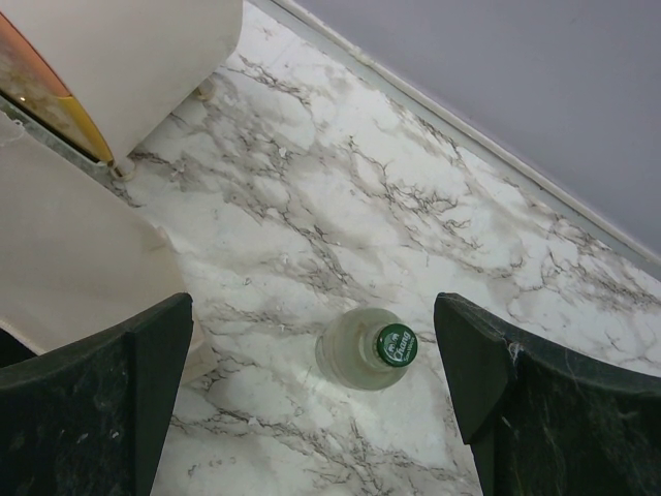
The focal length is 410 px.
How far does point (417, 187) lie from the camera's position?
47.7 cm

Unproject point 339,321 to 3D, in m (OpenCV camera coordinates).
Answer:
(0.005, 0.057, 0.325)

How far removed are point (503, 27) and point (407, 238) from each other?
232 millimetres

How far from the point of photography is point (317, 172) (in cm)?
45.8

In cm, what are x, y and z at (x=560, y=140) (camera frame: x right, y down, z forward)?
(26.4, -12.7, 46.6)

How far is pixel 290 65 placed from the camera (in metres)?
0.49

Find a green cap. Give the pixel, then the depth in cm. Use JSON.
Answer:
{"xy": [398, 345], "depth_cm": 25.2}

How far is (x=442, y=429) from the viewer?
410mm

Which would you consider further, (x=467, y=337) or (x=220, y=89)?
(x=220, y=89)

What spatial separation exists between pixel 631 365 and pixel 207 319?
18.90 inches

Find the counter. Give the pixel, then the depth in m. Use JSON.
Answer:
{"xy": [310, 207], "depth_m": 0.446}

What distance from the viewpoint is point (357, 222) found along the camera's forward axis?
45.2 cm

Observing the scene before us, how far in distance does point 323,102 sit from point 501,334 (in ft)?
1.42

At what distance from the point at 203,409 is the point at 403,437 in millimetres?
195

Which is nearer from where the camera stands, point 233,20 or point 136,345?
point 136,345

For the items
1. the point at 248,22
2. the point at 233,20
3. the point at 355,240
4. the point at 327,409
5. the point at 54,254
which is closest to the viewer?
the point at 54,254

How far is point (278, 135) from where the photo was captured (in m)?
0.46

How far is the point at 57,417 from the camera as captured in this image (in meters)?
0.07

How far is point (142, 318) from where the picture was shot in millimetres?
114
